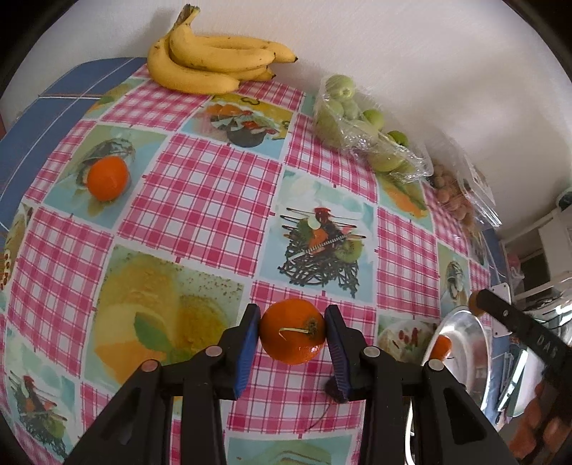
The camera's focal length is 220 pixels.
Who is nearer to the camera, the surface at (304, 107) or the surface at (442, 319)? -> the surface at (442, 319)
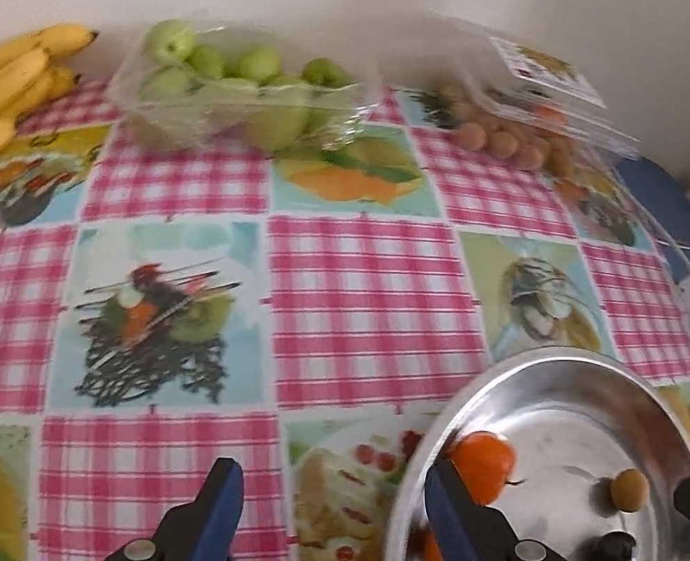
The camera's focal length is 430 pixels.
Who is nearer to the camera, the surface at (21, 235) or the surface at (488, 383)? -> the surface at (488, 383)
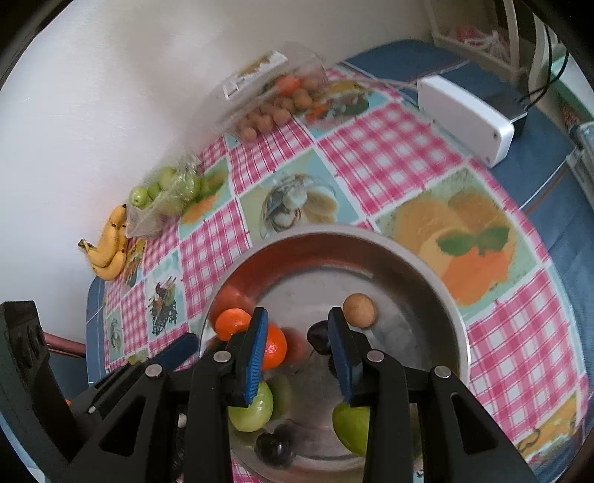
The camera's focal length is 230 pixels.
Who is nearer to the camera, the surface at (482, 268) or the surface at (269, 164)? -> the surface at (482, 268)
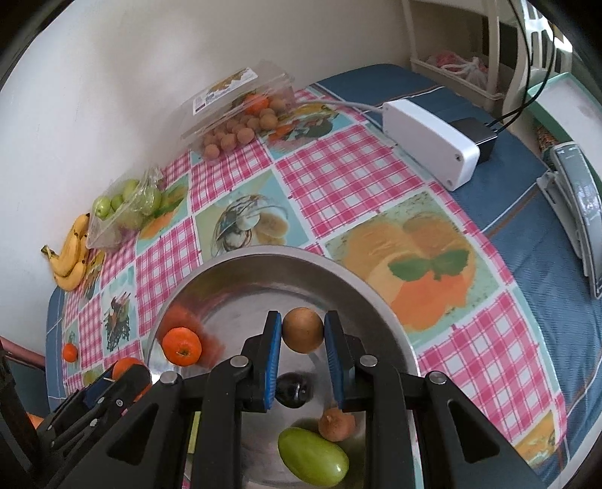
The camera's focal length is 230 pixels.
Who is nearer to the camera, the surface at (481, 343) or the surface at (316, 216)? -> the surface at (481, 343)
